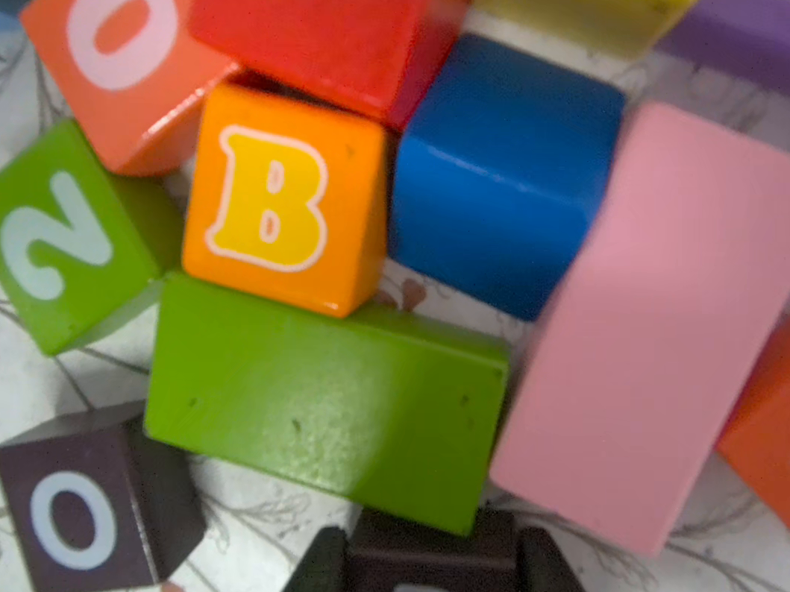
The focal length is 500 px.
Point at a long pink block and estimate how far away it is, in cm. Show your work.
Location: (660, 316)
Opposite edges: (564, 516), (744, 137)
Apparent size = √((744 − 564)² + (516 − 137)²) = 420 px
True size ≈ 6.1 cm
Distance from the camera = focal length × true size ÷ apparent size = 500 × 6.1 ÷ 420 = 7.3 cm
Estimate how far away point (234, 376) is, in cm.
8.7
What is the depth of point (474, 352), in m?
0.08
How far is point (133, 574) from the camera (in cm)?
9.5
